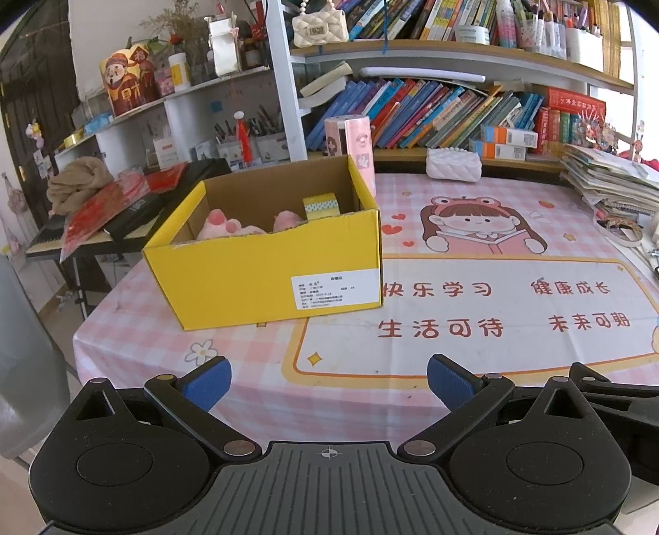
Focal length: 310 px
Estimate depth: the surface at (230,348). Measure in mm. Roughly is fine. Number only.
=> 311
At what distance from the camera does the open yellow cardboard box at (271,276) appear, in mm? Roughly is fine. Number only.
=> 296
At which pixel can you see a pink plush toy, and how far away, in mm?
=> (224,224), 376 mm
